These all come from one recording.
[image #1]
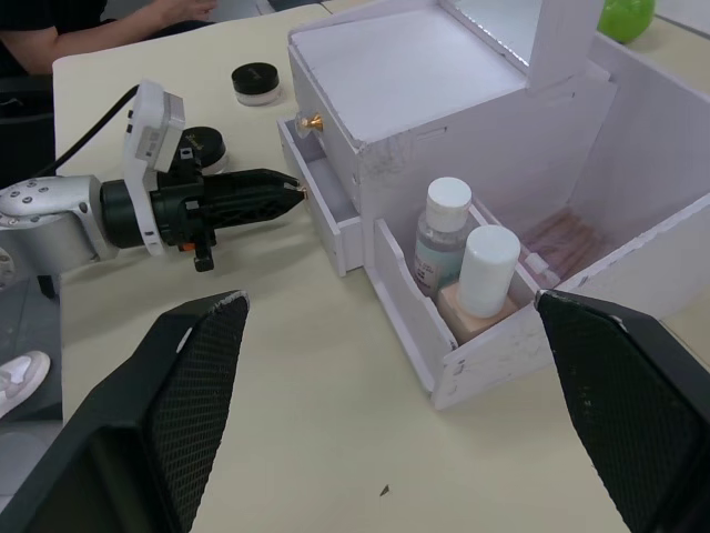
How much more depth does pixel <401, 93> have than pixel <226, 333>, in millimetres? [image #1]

185 mm.

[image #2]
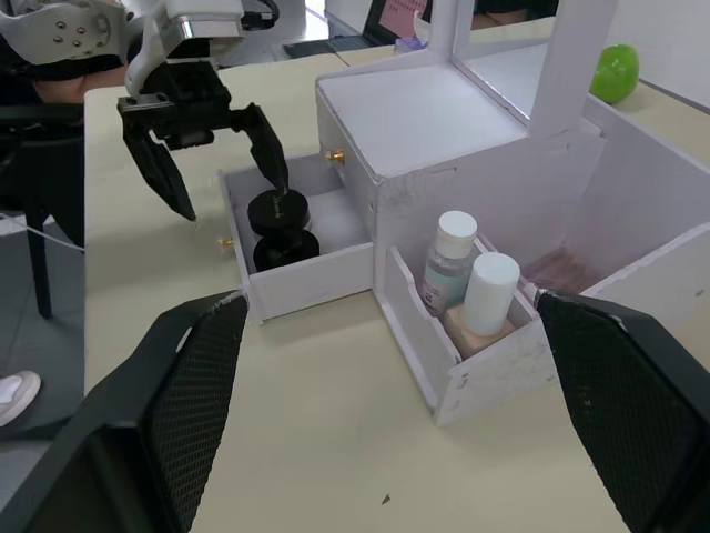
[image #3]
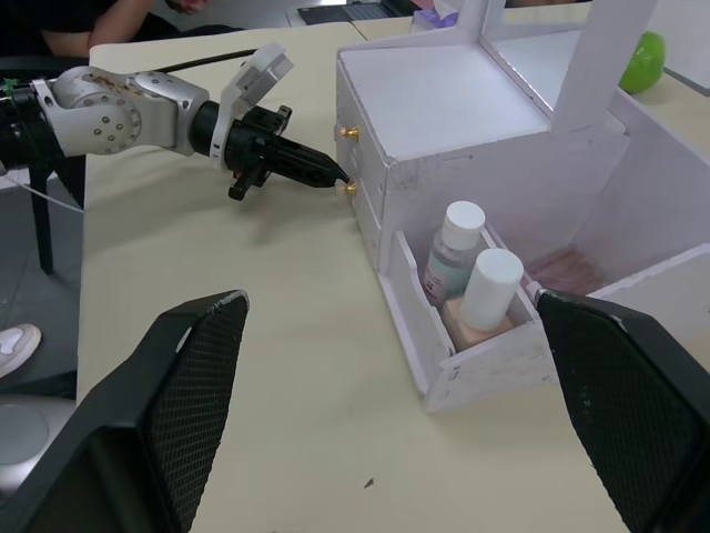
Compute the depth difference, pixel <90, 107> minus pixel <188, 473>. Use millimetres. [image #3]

260 mm.

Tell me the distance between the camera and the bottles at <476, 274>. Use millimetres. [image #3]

232 mm.

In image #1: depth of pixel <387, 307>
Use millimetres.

306 mm.

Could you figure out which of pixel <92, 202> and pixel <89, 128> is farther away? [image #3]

Pixel <92, 202>.

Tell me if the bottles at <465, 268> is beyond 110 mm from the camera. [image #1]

Yep.

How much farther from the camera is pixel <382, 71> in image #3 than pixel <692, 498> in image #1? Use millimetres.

284 mm.

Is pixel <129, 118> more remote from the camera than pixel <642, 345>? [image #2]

Yep.

